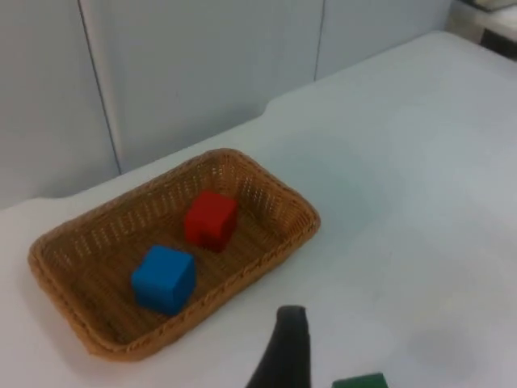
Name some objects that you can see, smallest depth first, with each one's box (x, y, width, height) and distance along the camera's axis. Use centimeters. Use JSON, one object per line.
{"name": "blue cube", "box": [132, 246, 64, 69], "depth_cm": 51.0}
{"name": "red cube", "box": [185, 191, 52, 61], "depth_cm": 57.7}
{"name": "brown wicker basket", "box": [28, 150, 292, 211], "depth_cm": 58.0}

